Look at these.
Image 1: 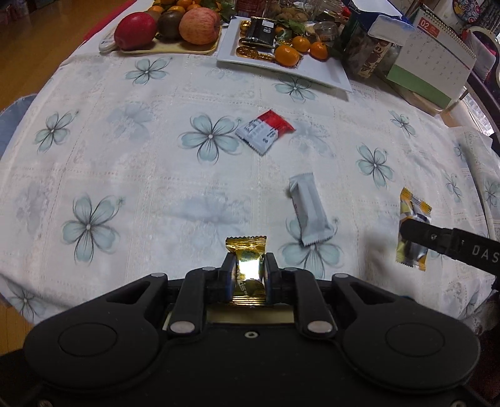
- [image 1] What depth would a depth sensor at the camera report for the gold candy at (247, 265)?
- Approx. 14 centimeters.
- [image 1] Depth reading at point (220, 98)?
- Approx. 32 centimeters.
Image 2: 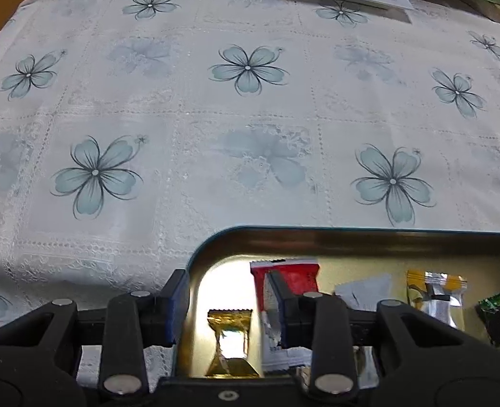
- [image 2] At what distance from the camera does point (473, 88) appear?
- Approx. 37 centimeters.
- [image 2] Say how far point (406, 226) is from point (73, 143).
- Approx. 30 centimeters.
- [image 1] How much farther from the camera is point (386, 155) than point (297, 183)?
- Approx. 9 centimeters.
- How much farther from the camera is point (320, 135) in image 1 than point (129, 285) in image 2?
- 8 centimeters.
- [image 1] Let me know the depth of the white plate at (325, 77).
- Approx. 39 centimeters.
